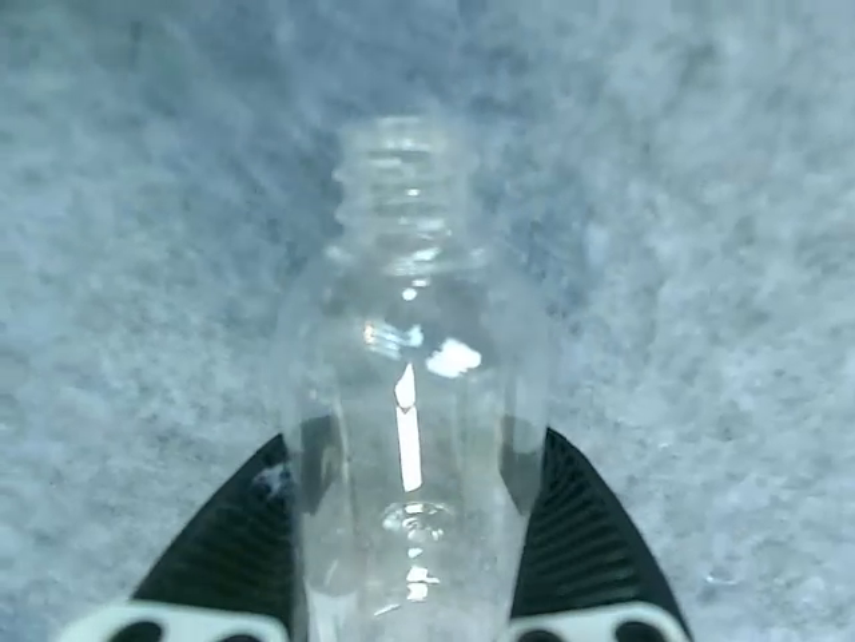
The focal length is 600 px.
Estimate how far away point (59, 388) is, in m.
0.127
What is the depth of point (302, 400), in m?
0.113
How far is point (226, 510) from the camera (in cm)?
9.2
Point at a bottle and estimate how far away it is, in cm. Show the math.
Pixel: (410, 355)
Opposite edges: (273, 379), (548, 379)
Size in pixels = 548 - 273 = 275 px
Actual size: about 5.3 cm
Depth = focal length * actual size / size in pixels = 600 * 5.3 / 275 = 11.6 cm
